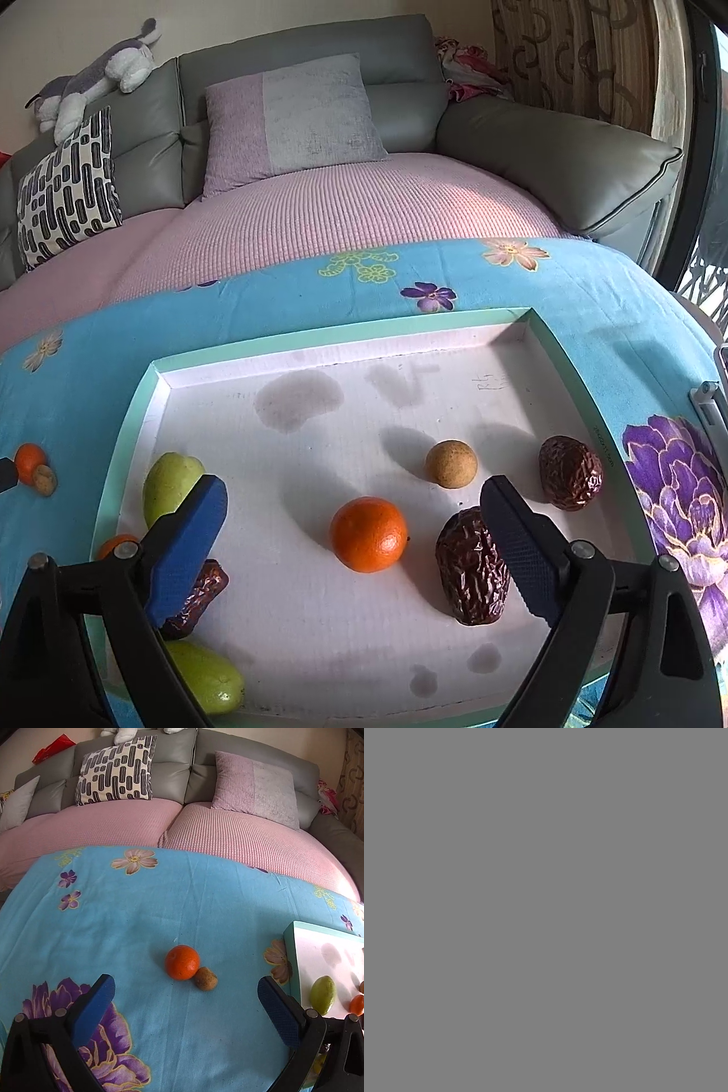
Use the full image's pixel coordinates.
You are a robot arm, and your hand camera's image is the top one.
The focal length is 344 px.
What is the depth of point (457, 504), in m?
0.171
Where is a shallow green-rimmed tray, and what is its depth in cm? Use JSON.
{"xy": [549, 336], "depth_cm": 20.7}
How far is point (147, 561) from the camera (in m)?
0.064
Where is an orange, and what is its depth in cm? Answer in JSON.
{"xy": [368, 533], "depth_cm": 13.7}
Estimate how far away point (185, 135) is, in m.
0.703
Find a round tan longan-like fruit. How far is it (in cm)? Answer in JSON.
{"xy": [452, 463], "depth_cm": 16.4}
